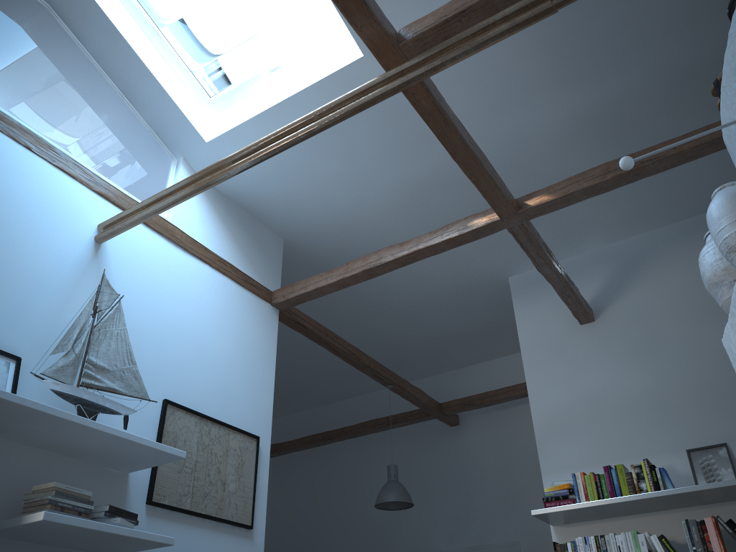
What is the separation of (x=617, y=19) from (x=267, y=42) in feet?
14.9

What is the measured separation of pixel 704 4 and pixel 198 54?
18.5ft

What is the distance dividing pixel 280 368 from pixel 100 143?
4400 mm

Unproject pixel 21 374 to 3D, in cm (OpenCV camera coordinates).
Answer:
(-181, 51, 333)

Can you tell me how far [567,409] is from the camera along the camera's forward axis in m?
5.53

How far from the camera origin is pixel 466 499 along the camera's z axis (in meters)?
7.47

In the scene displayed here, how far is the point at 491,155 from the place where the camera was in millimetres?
4992

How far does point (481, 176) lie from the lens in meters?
4.08

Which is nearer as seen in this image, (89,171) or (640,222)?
(89,171)

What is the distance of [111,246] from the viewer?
13.5 ft

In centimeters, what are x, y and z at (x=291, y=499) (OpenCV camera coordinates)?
(-106, 311, 885)

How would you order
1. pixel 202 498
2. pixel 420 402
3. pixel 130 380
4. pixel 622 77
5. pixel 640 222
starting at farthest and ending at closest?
pixel 420 402 > pixel 640 222 > pixel 622 77 > pixel 202 498 > pixel 130 380

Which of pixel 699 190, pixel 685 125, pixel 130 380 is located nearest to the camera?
pixel 130 380

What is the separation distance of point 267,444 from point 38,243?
216cm

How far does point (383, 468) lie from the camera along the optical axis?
827 centimetres

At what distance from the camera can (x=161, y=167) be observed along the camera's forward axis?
15.9 feet

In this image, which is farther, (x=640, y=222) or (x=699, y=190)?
(x=640, y=222)

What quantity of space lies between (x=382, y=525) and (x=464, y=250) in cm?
389

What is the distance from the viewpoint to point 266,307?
209 inches

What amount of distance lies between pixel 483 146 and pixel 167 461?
316 centimetres

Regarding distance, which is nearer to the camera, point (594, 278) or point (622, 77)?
point (622, 77)

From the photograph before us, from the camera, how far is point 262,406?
4.88 meters

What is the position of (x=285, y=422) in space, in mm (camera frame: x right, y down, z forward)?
(-1233, 2202, 9547)
